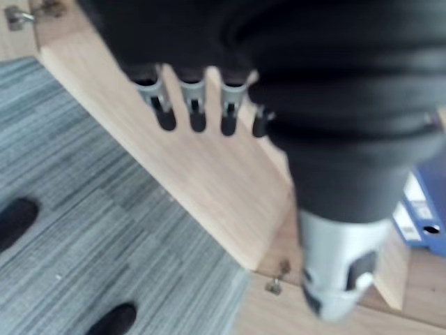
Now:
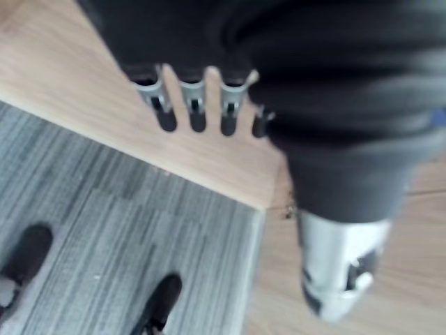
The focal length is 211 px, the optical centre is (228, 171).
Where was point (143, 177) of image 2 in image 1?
[148, 194]
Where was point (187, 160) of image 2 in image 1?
[195, 193]
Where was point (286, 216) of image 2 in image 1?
[271, 288]
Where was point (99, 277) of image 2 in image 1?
[60, 278]
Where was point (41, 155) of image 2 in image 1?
[69, 140]
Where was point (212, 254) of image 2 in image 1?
[180, 298]
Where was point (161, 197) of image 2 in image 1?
[156, 219]
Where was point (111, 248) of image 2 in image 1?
[86, 252]
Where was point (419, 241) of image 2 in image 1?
out of view
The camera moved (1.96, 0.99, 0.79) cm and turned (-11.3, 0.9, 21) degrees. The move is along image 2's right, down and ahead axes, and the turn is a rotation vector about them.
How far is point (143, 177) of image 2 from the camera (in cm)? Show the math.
Same point in image 1: (148, 194)
Lens distortion: small
Corrected for the turn = (148, 194) rotated by (11.3, -0.9, -21) degrees = (151, 181)
Disparity in x = 151 - 143 = 8 px, too small to triangulate
Estimated depth ≈ 57.4 cm
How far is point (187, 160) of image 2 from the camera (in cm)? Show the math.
Same point in image 1: (195, 193)
Lens distortion: small
Corrected for the turn = (195, 193) rotated by (11.3, -0.9, -21) degrees = (194, 163)
Disparity in x = 194 - 187 = 7 px, too small to triangulate
Estimated depth ≈ 58.2 cm
